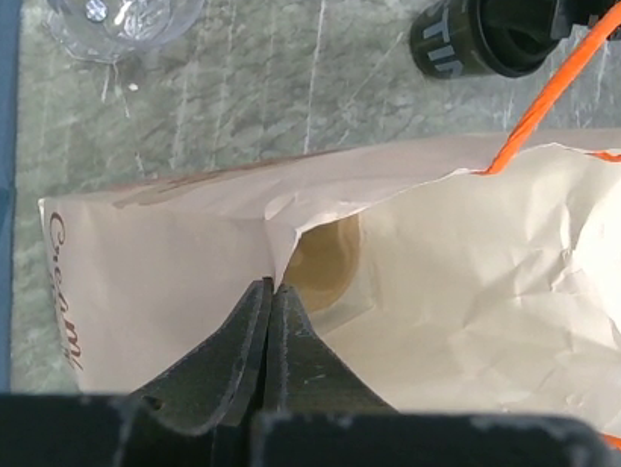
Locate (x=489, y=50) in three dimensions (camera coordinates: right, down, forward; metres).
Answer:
(0.135, -0.137, 0.445)

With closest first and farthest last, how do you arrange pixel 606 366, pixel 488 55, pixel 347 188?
pixel 347 188
pixel 606 366
pixel 488 55

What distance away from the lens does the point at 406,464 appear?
32mm

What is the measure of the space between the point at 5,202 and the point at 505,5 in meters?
0.359

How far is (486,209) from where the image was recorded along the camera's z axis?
31.6cm

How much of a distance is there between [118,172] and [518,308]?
0.857ft

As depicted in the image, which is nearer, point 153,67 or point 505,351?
point 505,351

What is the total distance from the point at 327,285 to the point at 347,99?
0.560 ft

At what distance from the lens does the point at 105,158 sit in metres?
0.386

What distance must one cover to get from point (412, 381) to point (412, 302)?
71 mm

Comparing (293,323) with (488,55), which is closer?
(293,323)

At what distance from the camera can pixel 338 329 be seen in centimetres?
38.7

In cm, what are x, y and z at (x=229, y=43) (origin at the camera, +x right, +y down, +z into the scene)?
(-6.0, -13.9, 43.1)

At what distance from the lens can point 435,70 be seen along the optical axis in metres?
0.513

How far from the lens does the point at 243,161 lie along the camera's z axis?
44.0 cm

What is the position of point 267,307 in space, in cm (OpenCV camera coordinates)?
(-0.9, 1.5, 12.3)

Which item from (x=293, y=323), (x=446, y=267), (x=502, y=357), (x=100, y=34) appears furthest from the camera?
(x=100, y=34)

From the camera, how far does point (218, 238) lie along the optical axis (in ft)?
0.543

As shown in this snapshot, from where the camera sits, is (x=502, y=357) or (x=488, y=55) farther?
(x=488, y=55)

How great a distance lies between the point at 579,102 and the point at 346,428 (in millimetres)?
712

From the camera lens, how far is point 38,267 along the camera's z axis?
0.367m

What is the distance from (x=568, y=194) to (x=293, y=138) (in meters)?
0.231

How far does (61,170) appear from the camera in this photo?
372 mm
